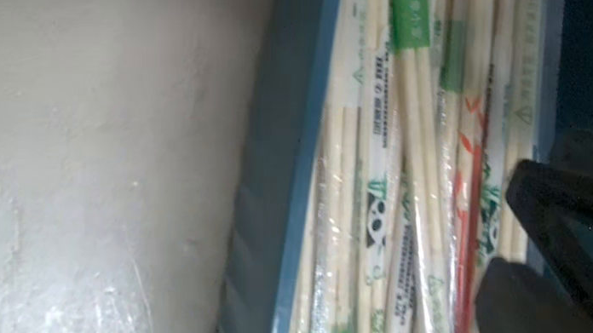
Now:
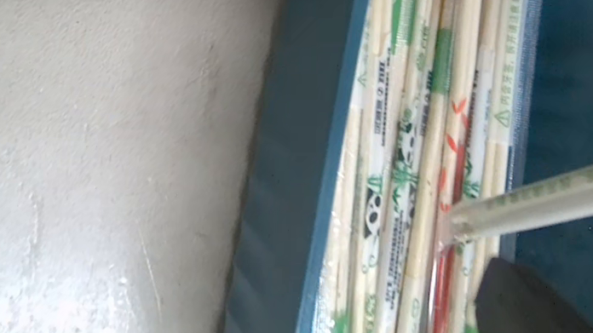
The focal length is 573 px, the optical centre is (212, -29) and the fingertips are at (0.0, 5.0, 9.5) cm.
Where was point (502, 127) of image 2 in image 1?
[524, 124]
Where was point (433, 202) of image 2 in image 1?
[448, 208]
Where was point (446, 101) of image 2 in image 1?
[459, 99]
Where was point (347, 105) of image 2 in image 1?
[324, 101]
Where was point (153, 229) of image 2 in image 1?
[141, 236]
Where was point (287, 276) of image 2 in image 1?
[266, 284]
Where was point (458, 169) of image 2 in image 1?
[474, 172]
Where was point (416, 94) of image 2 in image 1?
[426, 92]
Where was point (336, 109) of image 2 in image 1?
[309, 105]
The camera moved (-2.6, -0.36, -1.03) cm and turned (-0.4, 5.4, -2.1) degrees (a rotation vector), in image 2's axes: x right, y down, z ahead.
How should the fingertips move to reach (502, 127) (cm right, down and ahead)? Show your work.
Same point in image 1: (524, 124)
Lens distortion: small
Without the rotation = (524, 124) rotated by (0.4, -5.4, 2.1) degrees = (451, 123)
Parallax in x = 451 − 502 = -51 px
Pixels from centre = 451 − 212 = 239 px
Depth = (focal length × move right − pixels from centre × move ahead) ÷ parallax = (573 × (-2.6) − 239 × (-1.03)) ÷ (-51) = (-1489.8 − (-246.17)) ÷ (-51) = -1243.63 ÷ (-51) = 24.4 cm
Right of the camera ≈ 12.5 cm
Down from the camera ≈ 6.2 cm
Offset = (right, down, depth) − fingertips = (12.5, 6.2, 24.4) − (0.0, 5.0, 9.5) = (12.5, 1.2, 14.9) cm
If I closed now, would that point be between the fingertips? no
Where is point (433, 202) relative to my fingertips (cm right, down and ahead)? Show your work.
Same point in image 1: (448, 208)
Lens distortion: small
Without the rotation = (448, 208) rotated by (0.4, -5.4, 2.1) degrees = (378, 203)
Parallax in x = 378 − 433 = -55 px
Pixels from centre = 378 − 212 = 166 px
Depth = (focal length × move right − pixels from centre × move ahead) ÷ parallax = (573 × (-2.6) − 166 × (-1.03)) ÷ (-55) = (-1489.8 − (-170.98)) ÷ (-55) = -1318.82 ÷ (-55) = 24.0 cm
Right of the camera ≈ 9.3 cm
Down from the camera ≈ 9.1 cm
Offset = (right, down, depth) − fingertips = (9.3, 9.1, 24.0) − (0.0, 5.0, 9.5) = (9.3, 4.1, 14.5) cm
If I closed now, would that point be between the fingertips? no
